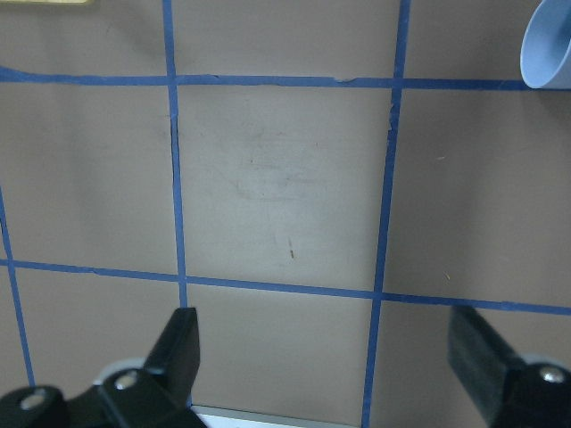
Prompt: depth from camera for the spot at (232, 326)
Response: 531 mm

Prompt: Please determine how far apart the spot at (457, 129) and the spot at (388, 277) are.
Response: 179 mm

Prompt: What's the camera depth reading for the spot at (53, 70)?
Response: 469 mm

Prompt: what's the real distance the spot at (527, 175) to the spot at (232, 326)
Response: 381 mm

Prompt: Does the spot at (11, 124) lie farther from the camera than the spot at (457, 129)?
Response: yes

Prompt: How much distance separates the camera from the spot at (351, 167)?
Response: 451 mm

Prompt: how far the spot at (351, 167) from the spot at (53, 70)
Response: 352 mm

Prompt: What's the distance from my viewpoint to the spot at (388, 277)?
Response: 481 mm

